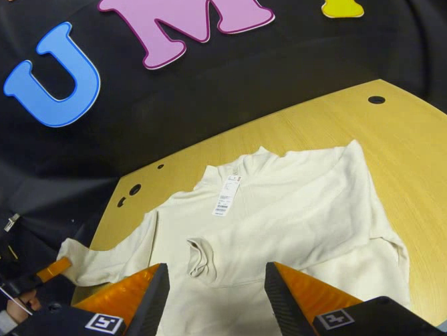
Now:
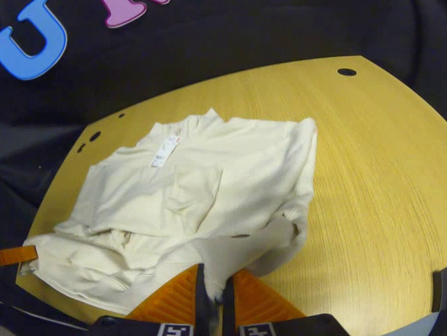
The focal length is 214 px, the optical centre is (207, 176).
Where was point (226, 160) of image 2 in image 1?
[294, 189]
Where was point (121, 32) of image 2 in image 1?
[160, 74]
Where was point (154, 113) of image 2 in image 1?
[200, 159]
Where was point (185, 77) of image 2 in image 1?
[225, 120]
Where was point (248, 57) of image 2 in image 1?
[280, 96]
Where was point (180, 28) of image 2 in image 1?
[219, 73]
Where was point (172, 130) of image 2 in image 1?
[228, 171]
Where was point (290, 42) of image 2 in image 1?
[314, 76]
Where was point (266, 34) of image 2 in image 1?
[293, 72]
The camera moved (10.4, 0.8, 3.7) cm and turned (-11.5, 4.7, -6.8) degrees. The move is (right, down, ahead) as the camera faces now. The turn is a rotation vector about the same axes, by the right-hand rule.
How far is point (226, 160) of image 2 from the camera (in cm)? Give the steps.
In image 1: (294, 189)
Lens distortion: too large to triangulate
Depth ~ 37.3 cm
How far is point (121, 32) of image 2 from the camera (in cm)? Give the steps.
In image 1: (160, 74)
Lens distortion: too large to triangulate
Depth ~ 40.4 cm
